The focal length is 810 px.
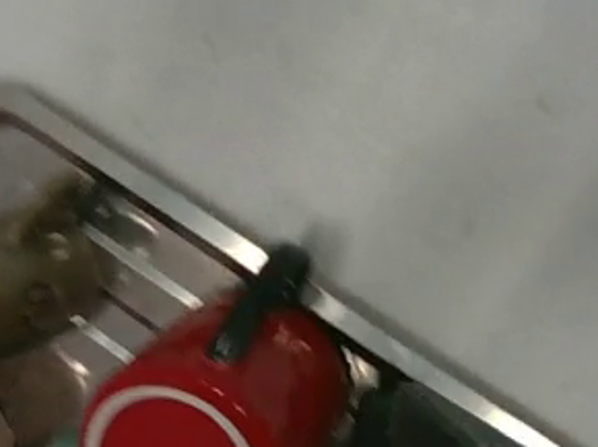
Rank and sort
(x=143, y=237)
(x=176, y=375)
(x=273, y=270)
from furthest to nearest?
(x=143, y=237), (x=273, y=270), (x=176, y=375)

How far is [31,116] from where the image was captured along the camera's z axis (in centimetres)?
35.7

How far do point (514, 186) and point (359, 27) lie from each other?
85mm

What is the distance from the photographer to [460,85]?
320mm

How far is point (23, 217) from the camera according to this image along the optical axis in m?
0.332

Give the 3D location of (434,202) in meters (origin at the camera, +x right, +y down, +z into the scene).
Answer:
(0.052, -0.007, 0.329)

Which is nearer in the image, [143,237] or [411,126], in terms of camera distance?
[411,126]

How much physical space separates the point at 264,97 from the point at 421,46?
65 millimetres

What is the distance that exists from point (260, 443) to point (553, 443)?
0.131m

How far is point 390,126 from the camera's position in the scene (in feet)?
1.079

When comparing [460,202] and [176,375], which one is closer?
[176,375]

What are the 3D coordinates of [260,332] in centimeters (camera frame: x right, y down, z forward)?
(-1.5, 4.1, 30.2)

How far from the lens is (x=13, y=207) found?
378 millimetres

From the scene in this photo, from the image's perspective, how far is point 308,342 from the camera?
32.3 centimetres

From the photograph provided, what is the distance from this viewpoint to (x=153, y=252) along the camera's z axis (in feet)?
1.190

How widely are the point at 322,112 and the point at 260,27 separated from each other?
1.66 inches

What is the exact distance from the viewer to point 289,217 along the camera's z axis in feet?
1.132

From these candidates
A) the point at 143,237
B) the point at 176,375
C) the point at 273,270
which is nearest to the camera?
the point at 176,375

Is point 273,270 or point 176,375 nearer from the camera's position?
point 176,375

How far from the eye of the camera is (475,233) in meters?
0.327

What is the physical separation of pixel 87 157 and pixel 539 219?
188mm

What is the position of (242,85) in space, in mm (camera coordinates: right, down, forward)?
(-24, -56, 341)
